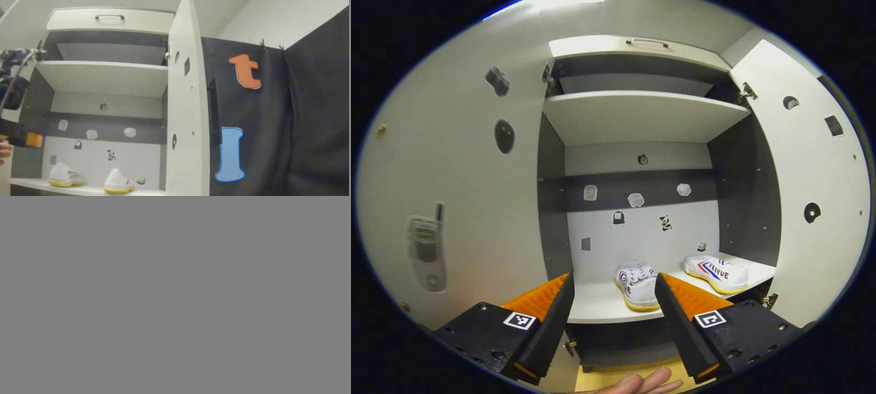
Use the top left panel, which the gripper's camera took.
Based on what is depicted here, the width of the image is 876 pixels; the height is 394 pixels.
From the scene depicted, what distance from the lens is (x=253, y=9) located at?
1.89 metres

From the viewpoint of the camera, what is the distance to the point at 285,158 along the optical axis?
100.5cm

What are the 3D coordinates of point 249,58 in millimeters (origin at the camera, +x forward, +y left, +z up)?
(1270, -507, 316)

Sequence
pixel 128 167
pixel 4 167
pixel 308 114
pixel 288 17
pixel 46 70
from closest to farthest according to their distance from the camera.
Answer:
pixel 4 167, pixel 46 70, pixel 128 167, pixel 308 114, pixel 288 17

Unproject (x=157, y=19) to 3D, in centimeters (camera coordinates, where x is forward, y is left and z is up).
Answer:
(76.4, 6.4, 36.8)

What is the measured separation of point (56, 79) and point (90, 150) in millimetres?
364

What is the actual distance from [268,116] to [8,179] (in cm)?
124.8

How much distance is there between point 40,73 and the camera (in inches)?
25.13

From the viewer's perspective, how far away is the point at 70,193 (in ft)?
1.37

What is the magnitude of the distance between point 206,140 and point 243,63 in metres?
1.07

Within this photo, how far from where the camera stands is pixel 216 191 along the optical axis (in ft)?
2.91

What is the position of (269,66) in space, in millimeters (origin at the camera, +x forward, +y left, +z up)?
(1246, -651, 262)

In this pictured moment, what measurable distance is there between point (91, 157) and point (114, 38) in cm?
55.4

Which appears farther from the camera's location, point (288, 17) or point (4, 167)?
point (288, 17)

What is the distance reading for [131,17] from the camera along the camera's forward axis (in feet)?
2.42

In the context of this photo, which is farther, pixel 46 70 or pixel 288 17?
pixel 288 17

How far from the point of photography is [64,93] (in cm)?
83.3

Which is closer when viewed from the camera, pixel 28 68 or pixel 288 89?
pixel 28 68

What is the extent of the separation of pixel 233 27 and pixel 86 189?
2384 mm

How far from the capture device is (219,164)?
0.94 m

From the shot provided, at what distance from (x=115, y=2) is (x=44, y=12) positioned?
1607 millimetres

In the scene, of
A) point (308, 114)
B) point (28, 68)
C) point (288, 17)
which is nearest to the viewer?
point (28, 68)

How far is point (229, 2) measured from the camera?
2.04 meters
